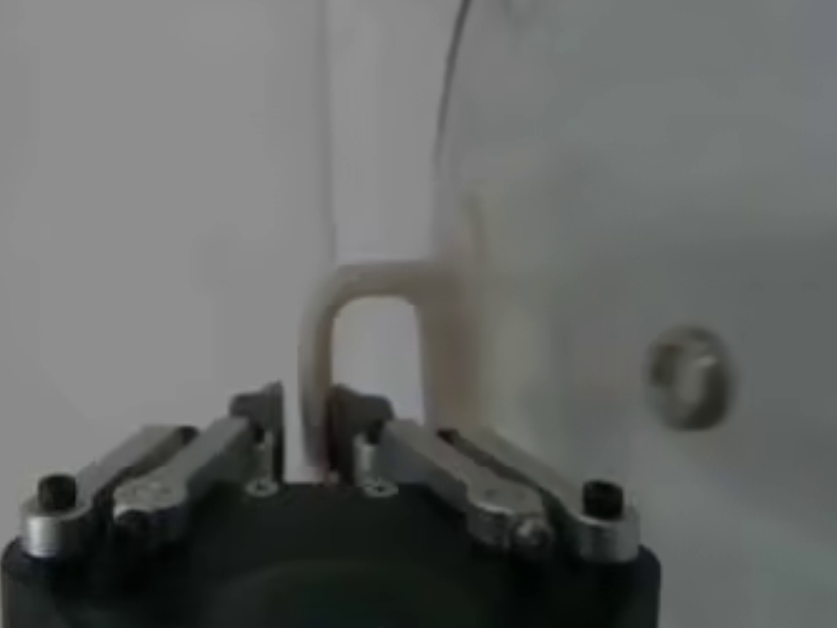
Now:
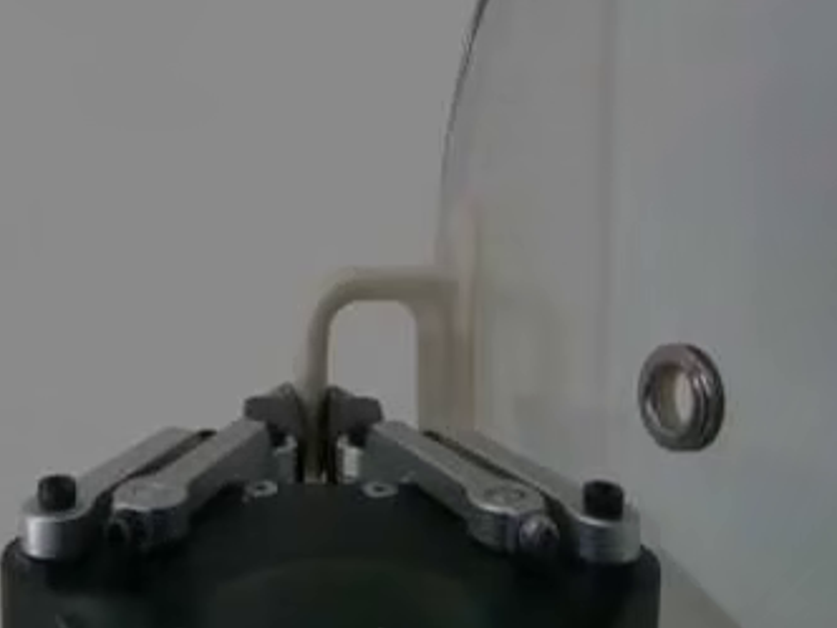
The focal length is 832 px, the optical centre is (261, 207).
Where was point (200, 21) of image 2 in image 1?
out of view
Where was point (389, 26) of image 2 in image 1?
[106, 89]
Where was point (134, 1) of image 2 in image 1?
out of view
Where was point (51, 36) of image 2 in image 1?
out of view
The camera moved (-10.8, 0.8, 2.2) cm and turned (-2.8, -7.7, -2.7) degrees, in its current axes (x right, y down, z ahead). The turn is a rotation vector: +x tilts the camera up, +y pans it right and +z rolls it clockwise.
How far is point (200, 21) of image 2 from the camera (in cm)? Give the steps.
In image 1: out of view, so can't triangulate
Estimated depth: about 53.8 cm
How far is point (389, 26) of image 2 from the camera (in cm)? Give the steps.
In image 1: (106, 89)
Lens distortion: small
With the camera's turn undone = (106, 89) rotated by (2.8, 7.7, 2.7) degrees = (225, 45)
Shift in x = 225 - 389 = -164 px
Pixels from centre = 225 - 261 = -36 px
Depth = (focal length * move right - pixels from centre * move ahead) / shift = (832 * (-10.8) - (-36) * 2.2) / (-164) = (-8985.6 - (-79.2)) / (-164) = -8906.4 / (-164) = 54.3 cm
